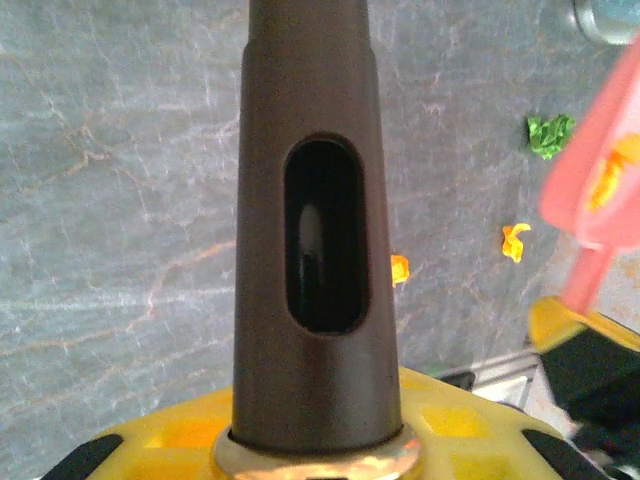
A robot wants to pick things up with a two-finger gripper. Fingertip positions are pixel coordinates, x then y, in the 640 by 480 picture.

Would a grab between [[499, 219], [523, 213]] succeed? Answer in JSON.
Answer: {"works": false, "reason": "slips"}

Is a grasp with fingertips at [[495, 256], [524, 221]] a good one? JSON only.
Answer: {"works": true}

